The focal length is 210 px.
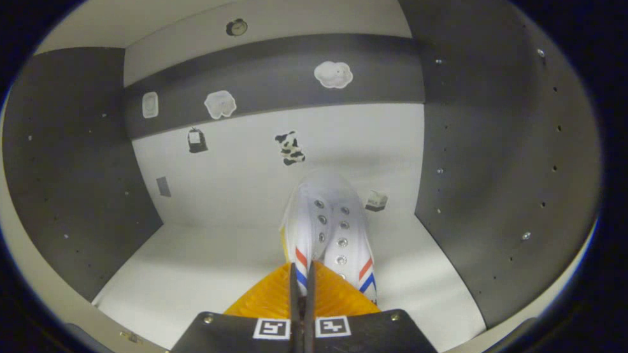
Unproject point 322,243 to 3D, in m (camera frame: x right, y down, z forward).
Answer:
(0.007, 0.060, 0.154)

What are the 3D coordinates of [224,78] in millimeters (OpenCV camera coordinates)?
(-121, -155, 234)

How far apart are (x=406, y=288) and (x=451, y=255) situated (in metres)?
0.081

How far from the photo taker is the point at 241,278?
0.711 ft

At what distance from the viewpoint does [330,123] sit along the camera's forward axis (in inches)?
10.42

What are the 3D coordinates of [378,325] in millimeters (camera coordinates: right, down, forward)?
(28, 68, 59)

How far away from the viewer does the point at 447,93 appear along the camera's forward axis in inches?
7.38

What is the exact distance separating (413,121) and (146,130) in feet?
1.402

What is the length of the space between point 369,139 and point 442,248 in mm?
204

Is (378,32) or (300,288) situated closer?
(300,288)

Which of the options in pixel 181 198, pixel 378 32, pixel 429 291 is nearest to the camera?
pixel 429 291

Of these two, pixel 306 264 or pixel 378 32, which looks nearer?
pixel 306 264

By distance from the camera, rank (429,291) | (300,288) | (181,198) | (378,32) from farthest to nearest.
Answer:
(181,198) → (378,32) → (429,291) → (300,288)

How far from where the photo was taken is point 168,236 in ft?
0.959

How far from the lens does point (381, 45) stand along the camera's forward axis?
0.220m

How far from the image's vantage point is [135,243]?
0.795 ft

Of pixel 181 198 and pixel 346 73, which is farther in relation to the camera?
pixel 181 198

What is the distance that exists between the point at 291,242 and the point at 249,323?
8.8 centimetres

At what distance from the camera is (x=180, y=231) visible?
309mm

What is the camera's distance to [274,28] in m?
0.209

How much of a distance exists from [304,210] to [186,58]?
0.301 meters

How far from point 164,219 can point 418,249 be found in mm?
458

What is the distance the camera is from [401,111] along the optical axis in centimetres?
25.8
